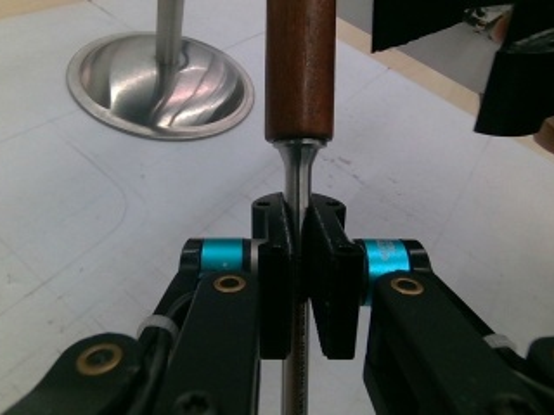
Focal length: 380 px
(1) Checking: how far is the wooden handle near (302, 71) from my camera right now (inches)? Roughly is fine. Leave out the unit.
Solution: 3
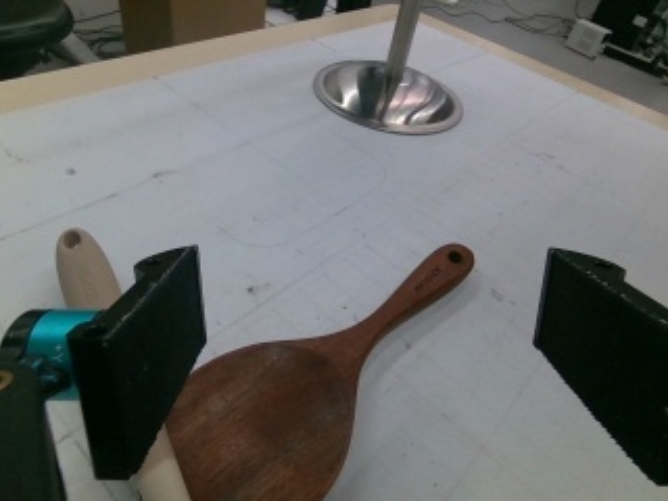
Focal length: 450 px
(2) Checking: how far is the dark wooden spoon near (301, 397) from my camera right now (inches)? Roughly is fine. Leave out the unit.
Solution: 8
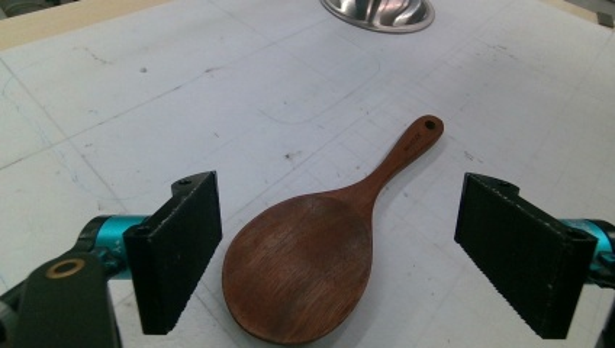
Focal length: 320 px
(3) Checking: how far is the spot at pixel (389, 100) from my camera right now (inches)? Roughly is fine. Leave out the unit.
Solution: 11
